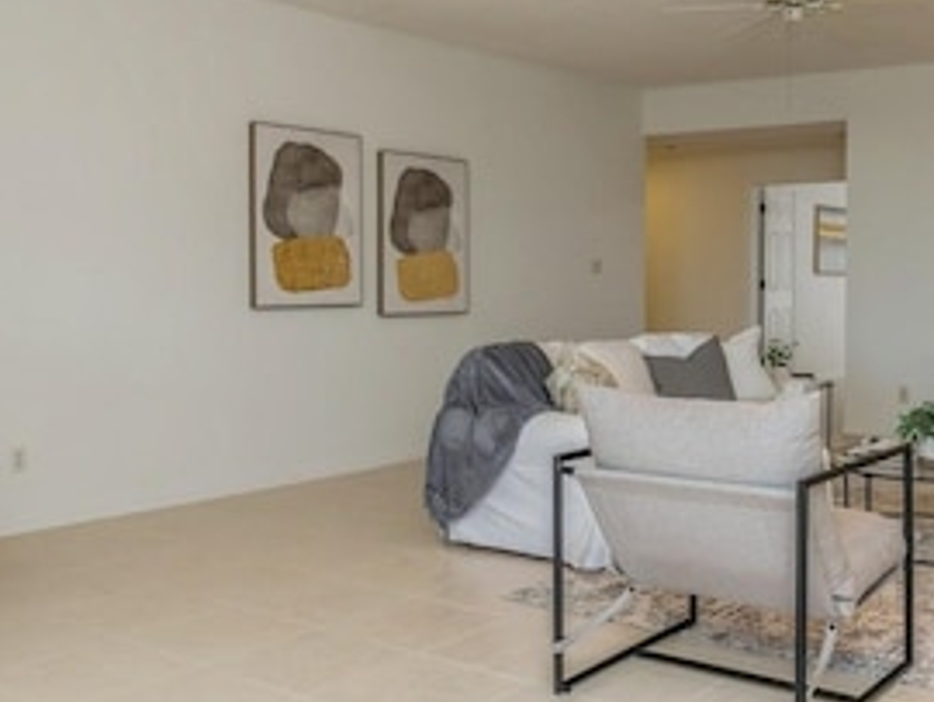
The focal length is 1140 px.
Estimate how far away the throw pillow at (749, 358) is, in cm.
589.5
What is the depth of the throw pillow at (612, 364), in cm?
531.2
